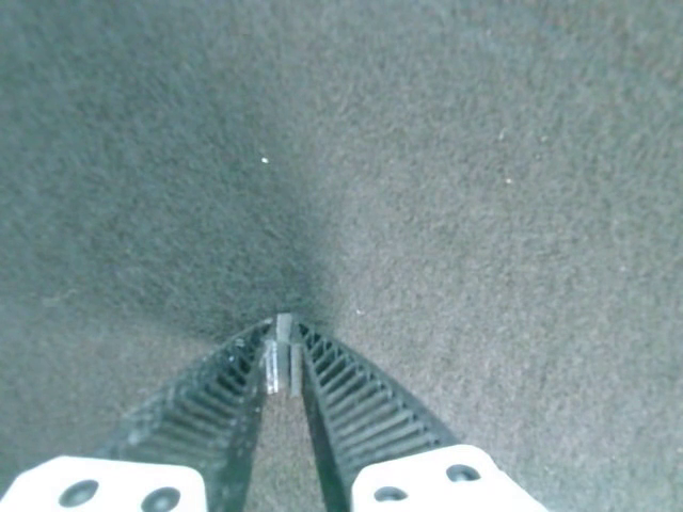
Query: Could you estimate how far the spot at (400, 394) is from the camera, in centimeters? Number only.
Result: 9.6
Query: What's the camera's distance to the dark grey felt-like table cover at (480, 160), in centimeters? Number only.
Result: 13.5
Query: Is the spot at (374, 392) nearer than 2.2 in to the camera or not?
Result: no
